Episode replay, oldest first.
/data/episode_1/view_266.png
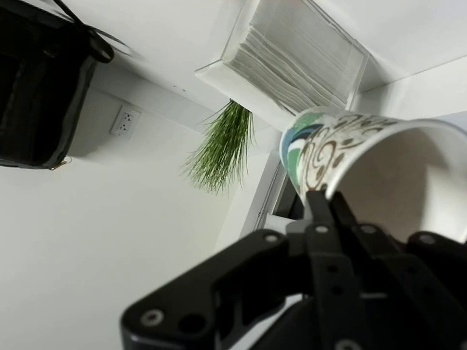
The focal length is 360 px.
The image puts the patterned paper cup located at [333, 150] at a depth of 172 mm.
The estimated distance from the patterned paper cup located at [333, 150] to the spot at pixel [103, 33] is 1028 mm.
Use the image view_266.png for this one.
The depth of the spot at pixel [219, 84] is 564 mm.
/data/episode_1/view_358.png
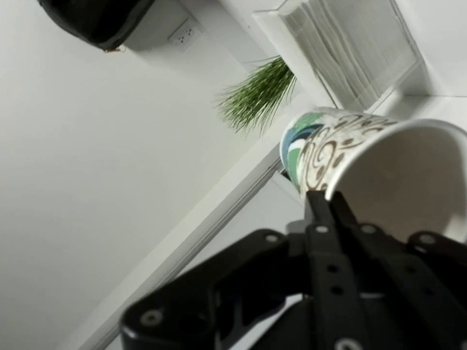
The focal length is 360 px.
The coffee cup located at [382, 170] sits 213 mm from the camera.
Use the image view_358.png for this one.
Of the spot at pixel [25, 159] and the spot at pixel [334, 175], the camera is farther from the spot at pixel [25, 159].
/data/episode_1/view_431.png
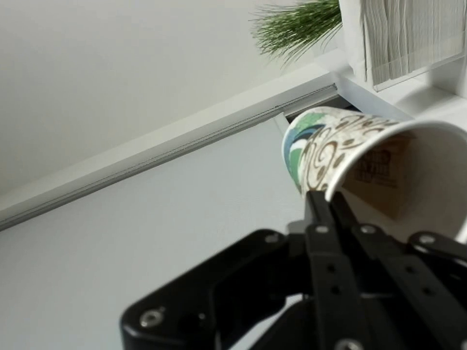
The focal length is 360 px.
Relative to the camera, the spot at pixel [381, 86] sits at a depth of 653 mm.
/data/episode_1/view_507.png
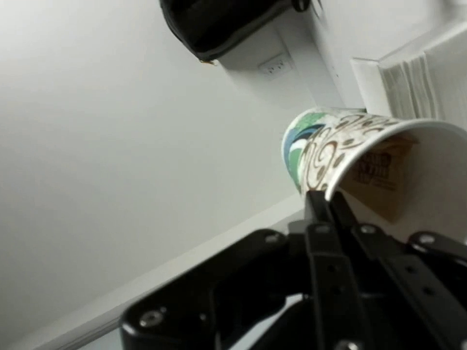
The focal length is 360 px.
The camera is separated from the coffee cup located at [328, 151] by 176 mm.
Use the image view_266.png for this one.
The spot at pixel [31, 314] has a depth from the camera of 1126 mm.
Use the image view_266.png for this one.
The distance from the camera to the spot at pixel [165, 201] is 1299 mm.
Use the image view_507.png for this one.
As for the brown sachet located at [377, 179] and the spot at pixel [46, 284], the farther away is the spot at pixel [46, 284].
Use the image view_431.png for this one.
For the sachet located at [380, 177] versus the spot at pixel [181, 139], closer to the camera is the sachet located at [380, 177].
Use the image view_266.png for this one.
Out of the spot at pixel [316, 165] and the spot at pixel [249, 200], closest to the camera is the spot at pixel [316, 165].
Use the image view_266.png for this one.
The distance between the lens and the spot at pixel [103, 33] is 1032 mm.
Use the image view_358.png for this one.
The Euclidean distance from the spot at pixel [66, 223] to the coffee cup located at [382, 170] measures 1300 mm.
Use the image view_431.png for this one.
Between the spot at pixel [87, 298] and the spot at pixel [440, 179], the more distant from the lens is the spot at pixel [87, 298].
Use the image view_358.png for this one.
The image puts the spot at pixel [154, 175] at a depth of 1353 mm.
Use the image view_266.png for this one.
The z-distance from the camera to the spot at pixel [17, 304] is 1115 mm.
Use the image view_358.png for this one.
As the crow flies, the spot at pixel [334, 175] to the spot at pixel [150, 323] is 103 mm.
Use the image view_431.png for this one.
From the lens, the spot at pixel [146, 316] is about 86 mm away.
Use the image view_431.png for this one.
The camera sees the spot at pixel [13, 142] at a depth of 1377 mm.
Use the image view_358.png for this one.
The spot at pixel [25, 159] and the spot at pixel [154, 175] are 413 mm apart.
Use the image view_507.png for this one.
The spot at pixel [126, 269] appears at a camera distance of 1410 mm.
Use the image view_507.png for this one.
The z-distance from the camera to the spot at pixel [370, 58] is 536 mm.
